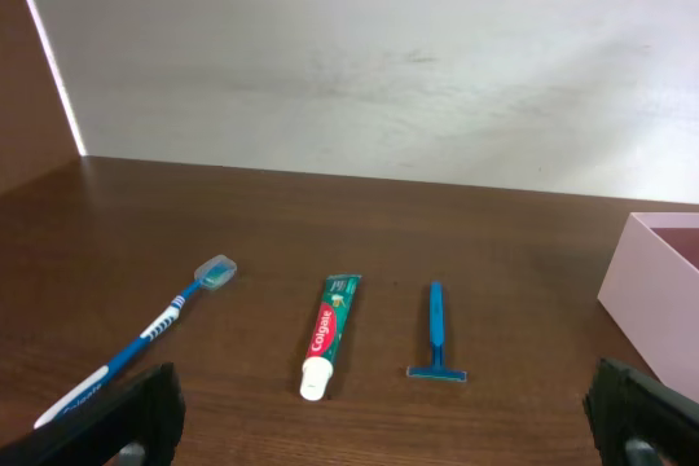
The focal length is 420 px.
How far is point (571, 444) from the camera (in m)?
0.269
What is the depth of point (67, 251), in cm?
42.8
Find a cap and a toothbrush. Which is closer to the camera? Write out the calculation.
Cap: pixel (317, 369), depth ≈ 28.6 cm
Toothbrush: pixel (216, 271), depth ≈ 39.1 cm
Depths: 28.6 < 39.1
Answer: cap
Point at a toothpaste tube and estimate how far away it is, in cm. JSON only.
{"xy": [341, 284], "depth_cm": 38.0}
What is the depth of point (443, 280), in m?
0.417
